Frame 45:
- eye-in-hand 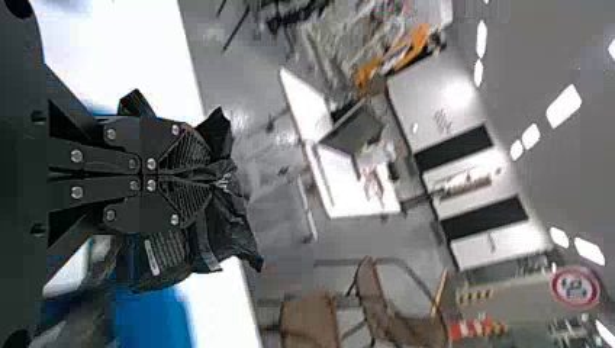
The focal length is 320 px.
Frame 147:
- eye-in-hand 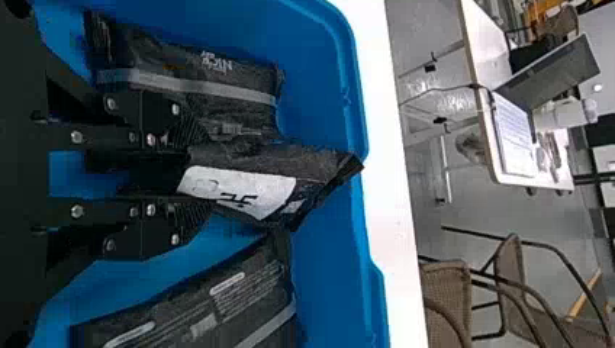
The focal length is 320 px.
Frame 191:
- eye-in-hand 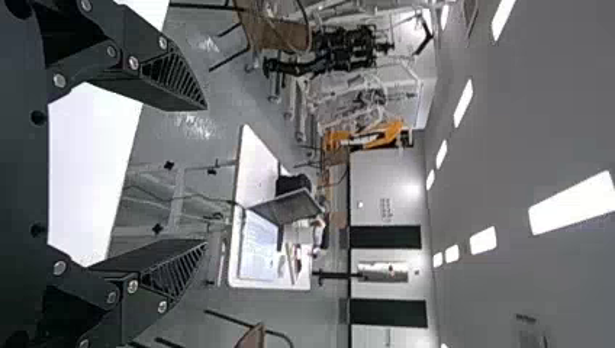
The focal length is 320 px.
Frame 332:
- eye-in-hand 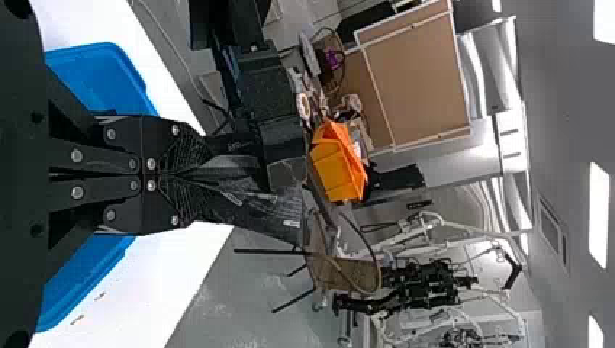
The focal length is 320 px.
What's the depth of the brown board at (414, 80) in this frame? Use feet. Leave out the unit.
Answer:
10.8
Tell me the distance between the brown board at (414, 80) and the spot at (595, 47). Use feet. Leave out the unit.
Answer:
4.9
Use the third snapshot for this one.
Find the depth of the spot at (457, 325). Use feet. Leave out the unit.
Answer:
21.1
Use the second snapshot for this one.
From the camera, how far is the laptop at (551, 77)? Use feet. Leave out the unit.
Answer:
3.1
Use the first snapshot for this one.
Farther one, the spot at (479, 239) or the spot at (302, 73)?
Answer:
spot at (479, 239)
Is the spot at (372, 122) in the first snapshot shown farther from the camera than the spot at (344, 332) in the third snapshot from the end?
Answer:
yep
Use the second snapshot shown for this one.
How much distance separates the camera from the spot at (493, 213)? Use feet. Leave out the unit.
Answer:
9.2
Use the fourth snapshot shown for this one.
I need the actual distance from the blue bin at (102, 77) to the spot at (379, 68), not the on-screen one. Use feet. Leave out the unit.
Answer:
10.3
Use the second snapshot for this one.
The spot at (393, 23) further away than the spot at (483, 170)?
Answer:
nope
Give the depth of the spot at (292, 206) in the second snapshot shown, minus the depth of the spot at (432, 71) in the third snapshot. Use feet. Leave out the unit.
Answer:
-20.3
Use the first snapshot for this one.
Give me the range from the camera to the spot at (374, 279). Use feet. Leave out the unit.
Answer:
6.5
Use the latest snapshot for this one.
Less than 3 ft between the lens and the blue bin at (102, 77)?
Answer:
yep
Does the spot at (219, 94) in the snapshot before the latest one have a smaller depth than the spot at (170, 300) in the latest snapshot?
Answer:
nope
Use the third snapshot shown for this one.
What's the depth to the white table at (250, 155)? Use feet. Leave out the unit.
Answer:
4.1
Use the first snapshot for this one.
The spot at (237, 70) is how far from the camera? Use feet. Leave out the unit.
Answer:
8.0
